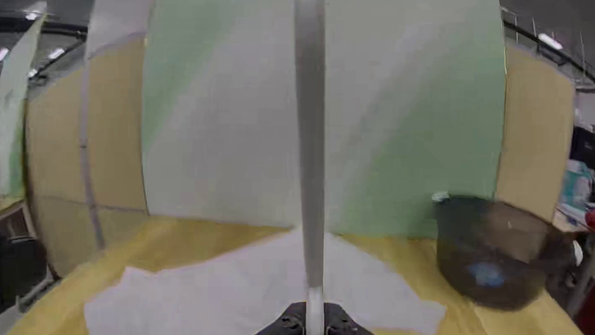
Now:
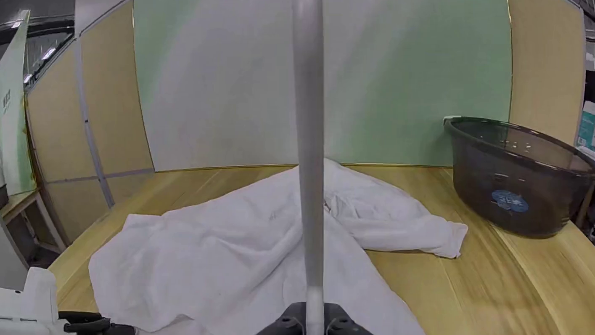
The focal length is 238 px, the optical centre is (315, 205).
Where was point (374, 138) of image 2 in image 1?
[365, 210]
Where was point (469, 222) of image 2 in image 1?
[448, 300]
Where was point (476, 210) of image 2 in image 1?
[455, 285]
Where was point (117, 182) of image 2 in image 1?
[108, 216]
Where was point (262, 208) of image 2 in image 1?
[257, 277]
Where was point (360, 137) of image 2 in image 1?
[352, 208]
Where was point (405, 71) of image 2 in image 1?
[400, 148]
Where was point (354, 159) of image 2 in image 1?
[348, 230]
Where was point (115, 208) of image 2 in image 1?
[107, 251]
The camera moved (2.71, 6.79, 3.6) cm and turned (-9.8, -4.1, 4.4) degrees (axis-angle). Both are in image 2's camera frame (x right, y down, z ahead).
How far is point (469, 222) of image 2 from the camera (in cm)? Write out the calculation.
In image 1: (448, 300)
Lens distortion: too large to triangulate
Depth by eye ~ 38.5 cm
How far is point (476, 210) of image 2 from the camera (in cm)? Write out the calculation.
In image 1: (455, 285)
Lens distortion: too large to triangulate
Depth by eye ~ 40.3 cm
